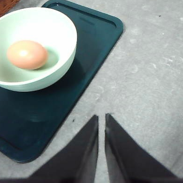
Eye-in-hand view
the egg @ (26,55) width estimate:
5 centimetres.
